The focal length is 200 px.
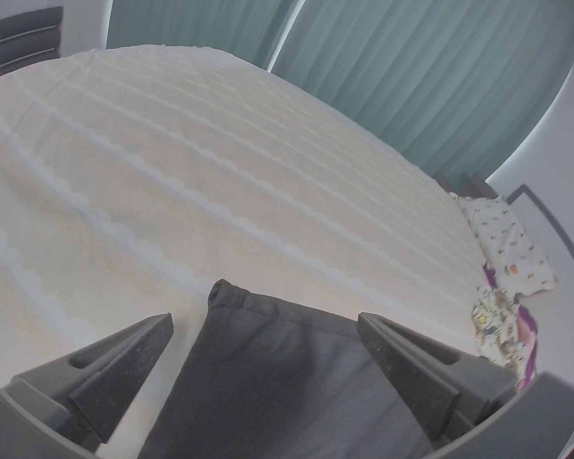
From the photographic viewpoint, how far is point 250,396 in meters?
0.108

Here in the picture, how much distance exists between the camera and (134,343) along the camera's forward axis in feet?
0.189

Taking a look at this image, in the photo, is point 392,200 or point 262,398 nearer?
point 262,398

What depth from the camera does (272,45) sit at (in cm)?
94.7

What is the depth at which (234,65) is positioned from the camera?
643 millimetres

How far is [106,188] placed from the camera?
141 millimetres

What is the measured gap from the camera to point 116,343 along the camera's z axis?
0.053 metres

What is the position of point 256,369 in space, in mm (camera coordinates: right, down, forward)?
(-19, 95, 120)

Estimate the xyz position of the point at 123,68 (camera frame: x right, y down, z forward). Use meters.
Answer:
(-0.364, -0.368, 0.285)

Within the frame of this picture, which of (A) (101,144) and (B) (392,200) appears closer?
(A) (101,144)

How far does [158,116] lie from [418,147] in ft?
5.074

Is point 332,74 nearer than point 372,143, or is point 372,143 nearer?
point 372,143

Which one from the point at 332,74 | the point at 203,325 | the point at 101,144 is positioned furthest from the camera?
the point at 332,74

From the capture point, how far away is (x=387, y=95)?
105.2 centimetres

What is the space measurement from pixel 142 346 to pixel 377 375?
0.633 ft

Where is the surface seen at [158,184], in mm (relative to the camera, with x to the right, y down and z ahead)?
(-128, -45, 175)

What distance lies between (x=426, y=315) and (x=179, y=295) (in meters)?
0.325

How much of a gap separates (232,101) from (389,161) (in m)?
0.605

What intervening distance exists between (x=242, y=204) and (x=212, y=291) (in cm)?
10.7

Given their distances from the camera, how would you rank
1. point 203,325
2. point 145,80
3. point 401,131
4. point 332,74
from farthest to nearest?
point 401,131, point 332,74, point 145,80, point 203,325

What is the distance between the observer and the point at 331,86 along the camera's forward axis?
1092 millimetres

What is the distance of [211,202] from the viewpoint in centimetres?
19.6

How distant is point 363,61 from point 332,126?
798 mm
